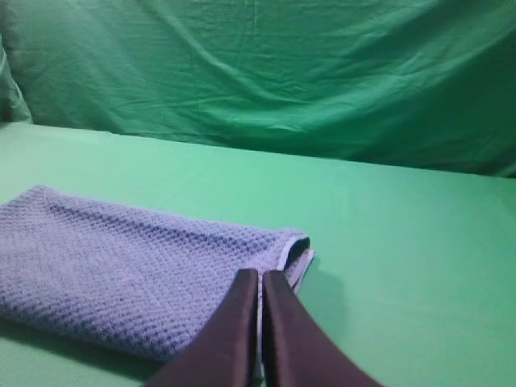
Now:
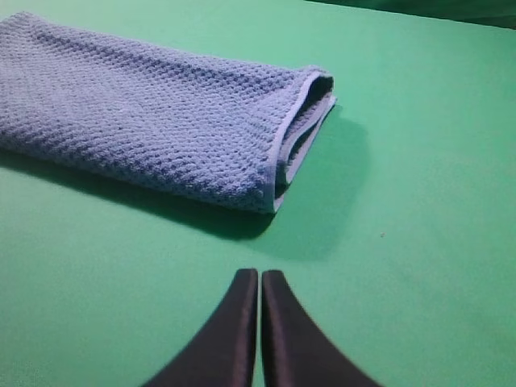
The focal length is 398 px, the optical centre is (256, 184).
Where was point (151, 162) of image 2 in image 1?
[148, 333]
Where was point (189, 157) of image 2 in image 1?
[183, 326]
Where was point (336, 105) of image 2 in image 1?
[315, 257]
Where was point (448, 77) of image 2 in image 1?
[412, 225]
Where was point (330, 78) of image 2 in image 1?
[307, 238]
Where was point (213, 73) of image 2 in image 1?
[205, 237]
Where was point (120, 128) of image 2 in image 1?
[121, 299]
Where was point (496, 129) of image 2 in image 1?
[458, 276]
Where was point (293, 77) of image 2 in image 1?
[274, 239]
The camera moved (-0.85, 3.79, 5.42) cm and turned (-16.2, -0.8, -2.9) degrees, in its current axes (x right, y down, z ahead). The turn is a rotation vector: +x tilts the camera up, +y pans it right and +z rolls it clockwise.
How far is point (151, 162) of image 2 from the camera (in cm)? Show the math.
Same point in image 1: (148, 333)
Lens distortion: small
Corrected for the turn = (148, 333) rotated by (16.2, 0.8, 2.9) degrees = (156, 209)
Disparity in y = 209 - 162 = 47 px
Pixels from centre = 209 - 184 = 25 px
Depth = (focal length × move down - pixels from centre × move ahead) / disparity = (398 × 3.79 - 25 × 5.42) / 47 = (1508.42 - 135.5) / 47 = 1372.92 / 47 = 29.2 cm
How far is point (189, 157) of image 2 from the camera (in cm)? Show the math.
Same point in image 1: (183, 326)
Lens distortion: small
Corrected for the turn = (183, 326) rotated by (16.2, 0.8, 2.9) degrees = (189, 204)
Disparity in y = 204 - 157 = 47 px
Pixels from centre = 204 - 184 = 20 px
Depth = (focal length × move down - pixels from centre × move ahead) / disparity = (398 × 3.79 - 20 × 5.42) / 47 = (1508.42 - 108.4) / 47 = 1400.02 / 47 = 29.8 cm
